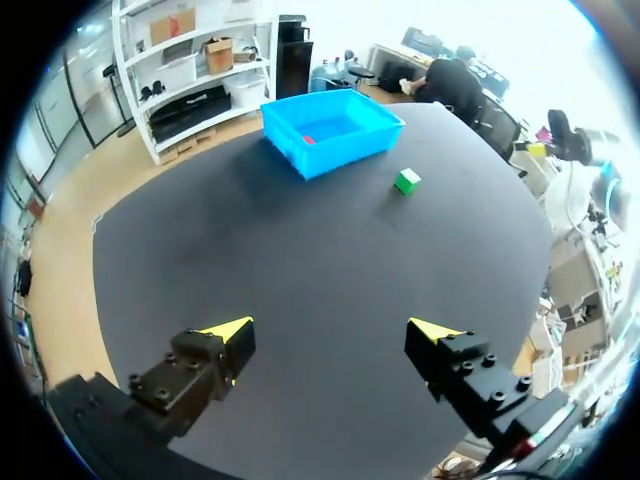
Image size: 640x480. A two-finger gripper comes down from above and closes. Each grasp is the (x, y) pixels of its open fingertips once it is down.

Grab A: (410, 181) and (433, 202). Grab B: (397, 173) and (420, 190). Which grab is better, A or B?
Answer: B

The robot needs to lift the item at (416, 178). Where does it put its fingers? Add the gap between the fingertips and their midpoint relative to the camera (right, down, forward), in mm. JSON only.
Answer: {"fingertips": [[393, 173], [418, 197]], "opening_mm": 62, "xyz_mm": [134, -106, 345]}

